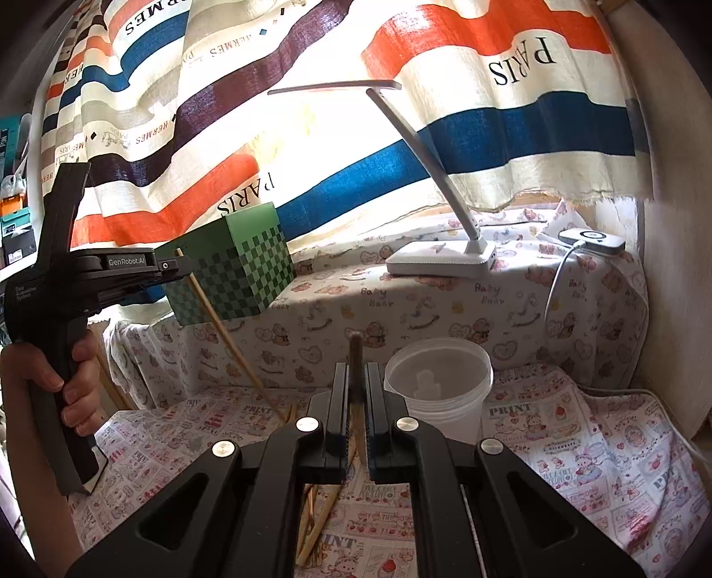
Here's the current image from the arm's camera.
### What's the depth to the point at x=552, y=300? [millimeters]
273

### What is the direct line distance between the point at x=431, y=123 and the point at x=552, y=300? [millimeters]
252

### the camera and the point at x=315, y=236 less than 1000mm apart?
Yes.

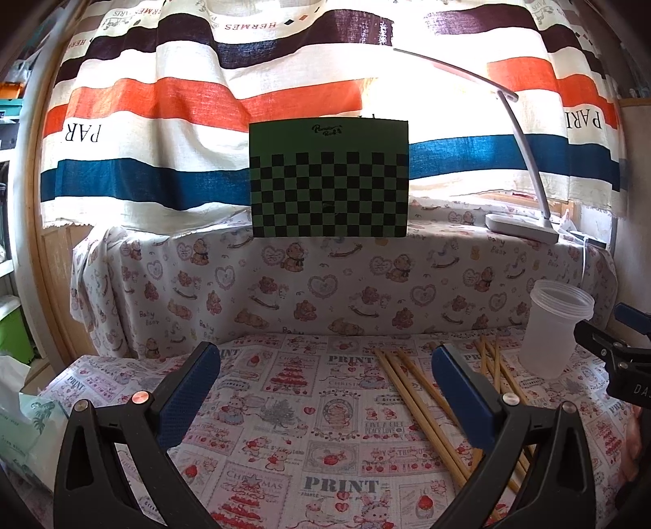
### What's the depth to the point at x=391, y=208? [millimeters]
259

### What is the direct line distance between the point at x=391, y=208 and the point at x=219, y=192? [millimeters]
237

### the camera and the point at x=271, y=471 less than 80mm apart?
No.

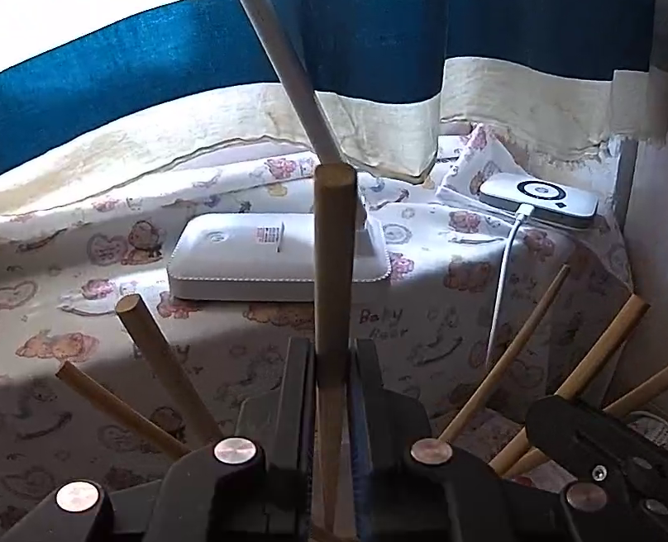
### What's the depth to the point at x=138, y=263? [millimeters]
326

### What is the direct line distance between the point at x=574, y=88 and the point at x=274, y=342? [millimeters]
229

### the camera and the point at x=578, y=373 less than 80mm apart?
No.

